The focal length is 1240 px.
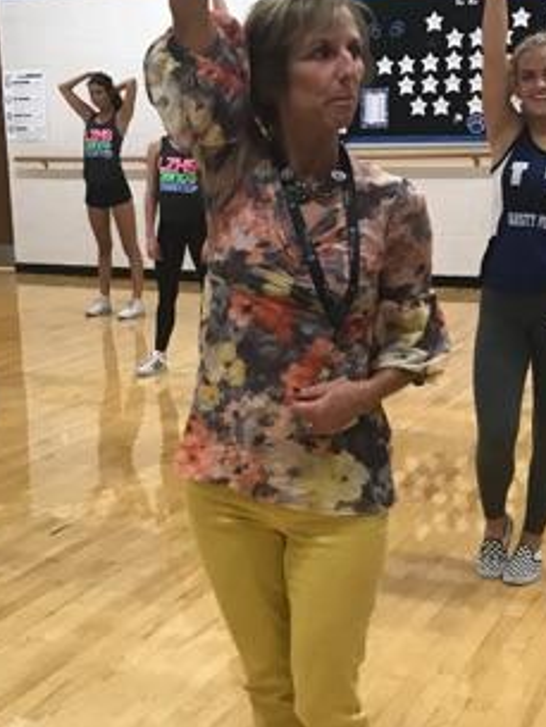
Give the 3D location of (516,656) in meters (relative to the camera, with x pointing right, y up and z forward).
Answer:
(0.64, -0.77, 3.25)

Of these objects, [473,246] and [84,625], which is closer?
[84,625]

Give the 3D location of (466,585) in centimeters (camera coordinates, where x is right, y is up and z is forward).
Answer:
(58, -67, 375)

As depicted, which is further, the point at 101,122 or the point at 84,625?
the point at 101,122

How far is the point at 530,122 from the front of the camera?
140 inches

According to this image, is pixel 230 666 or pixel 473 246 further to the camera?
pixel 473 246

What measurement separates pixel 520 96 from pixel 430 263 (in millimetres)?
1641

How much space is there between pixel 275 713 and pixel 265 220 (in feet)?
2.83

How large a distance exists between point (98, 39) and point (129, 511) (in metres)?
6.68

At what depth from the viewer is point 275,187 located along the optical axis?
191cm

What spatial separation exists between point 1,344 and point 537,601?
477 centimetres

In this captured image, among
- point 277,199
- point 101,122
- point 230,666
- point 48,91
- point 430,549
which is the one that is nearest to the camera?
point 277,199

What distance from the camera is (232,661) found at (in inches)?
127

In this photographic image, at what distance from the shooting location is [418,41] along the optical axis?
30.0 feet

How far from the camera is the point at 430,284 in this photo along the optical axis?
202cm

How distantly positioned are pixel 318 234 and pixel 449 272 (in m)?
7.67

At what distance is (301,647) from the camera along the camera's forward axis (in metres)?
2.01

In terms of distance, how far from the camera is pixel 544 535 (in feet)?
13.5

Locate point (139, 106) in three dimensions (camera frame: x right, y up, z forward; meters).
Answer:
(-1.09, 2.08, 10.16)

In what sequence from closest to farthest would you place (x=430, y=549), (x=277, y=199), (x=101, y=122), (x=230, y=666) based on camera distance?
(x=277, y=199), (x=230, y=666), (x=430, y=549), (x=101, y=122)

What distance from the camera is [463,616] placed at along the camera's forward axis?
3.52 meters

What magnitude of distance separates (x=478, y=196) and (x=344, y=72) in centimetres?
753

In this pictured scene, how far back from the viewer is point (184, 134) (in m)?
1.89
